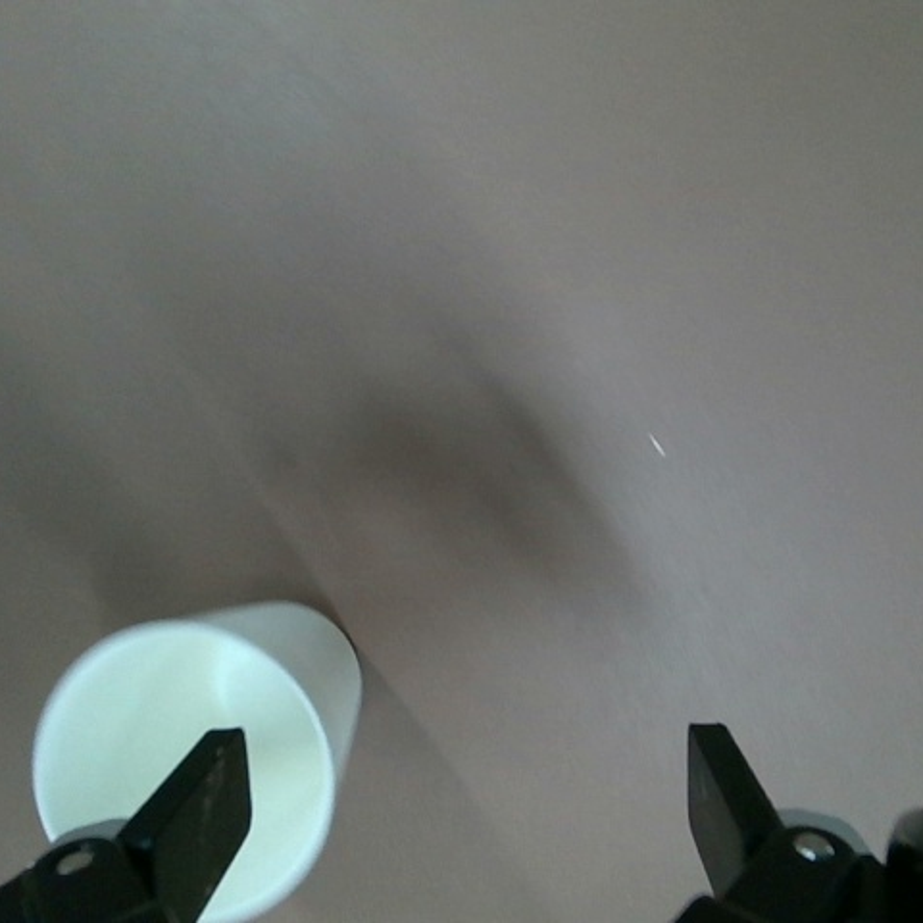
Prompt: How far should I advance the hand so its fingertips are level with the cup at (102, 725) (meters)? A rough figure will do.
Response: 0.04 meters ahead.

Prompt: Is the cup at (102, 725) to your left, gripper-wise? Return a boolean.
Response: True

